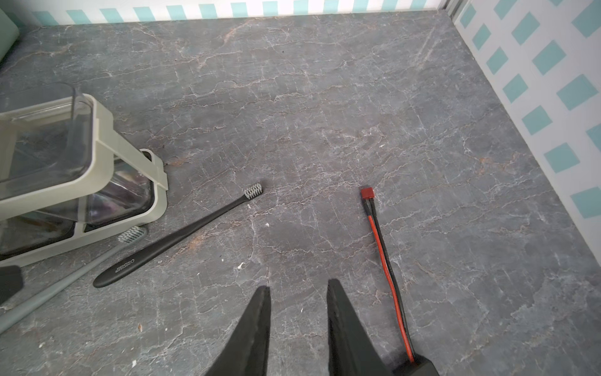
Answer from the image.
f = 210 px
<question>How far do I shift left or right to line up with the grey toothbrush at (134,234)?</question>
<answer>left by 7 in</answer>
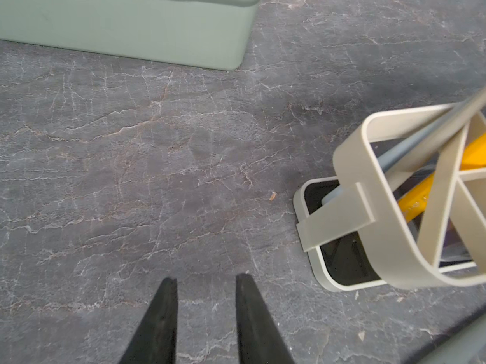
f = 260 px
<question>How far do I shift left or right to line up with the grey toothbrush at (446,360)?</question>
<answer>right by 6 in</answer>
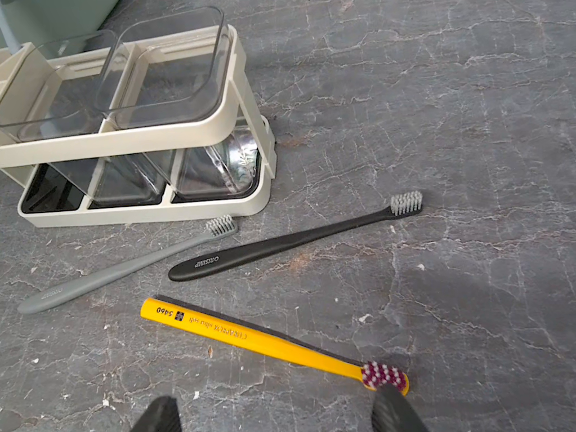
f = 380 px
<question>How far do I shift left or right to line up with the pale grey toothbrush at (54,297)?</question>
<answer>left by 7 in</answer>
